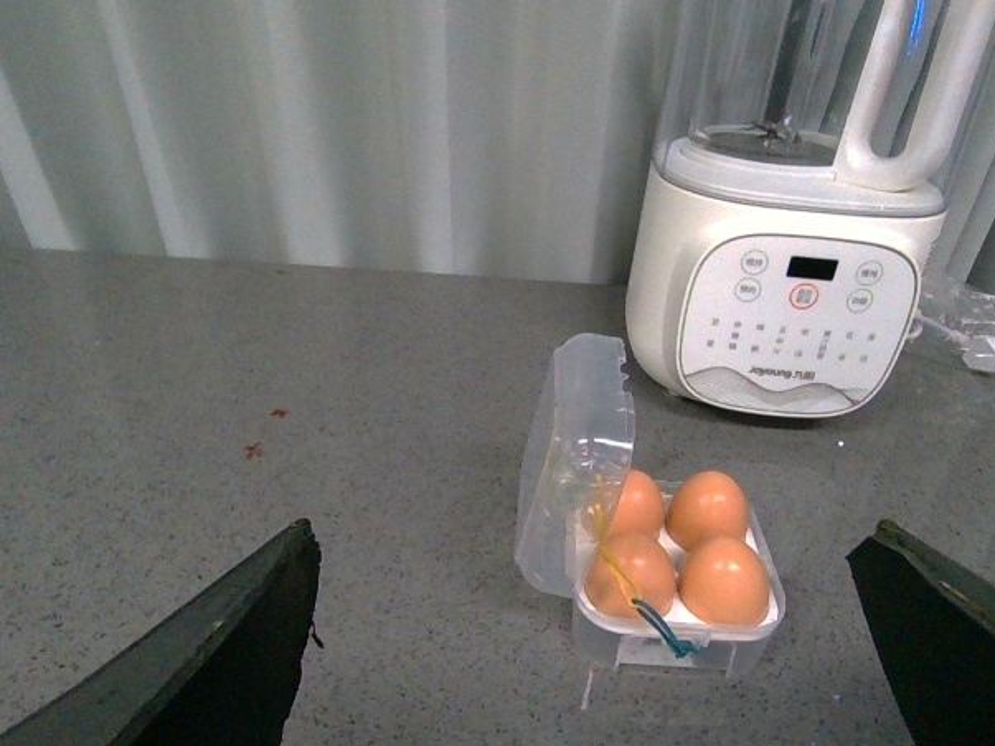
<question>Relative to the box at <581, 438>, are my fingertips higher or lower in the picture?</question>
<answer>lower</answer>
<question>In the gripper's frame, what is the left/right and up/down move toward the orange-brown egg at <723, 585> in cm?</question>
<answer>8 centimetres to the right, 14 centimetres down</answer>
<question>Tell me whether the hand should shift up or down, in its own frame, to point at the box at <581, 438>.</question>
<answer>down</answer>
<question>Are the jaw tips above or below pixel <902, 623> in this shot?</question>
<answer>above</answer>
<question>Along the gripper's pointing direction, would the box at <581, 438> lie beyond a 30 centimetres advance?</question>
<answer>no</answer>
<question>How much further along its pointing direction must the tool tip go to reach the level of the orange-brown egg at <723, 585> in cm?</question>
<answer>13 centimetres</answer>
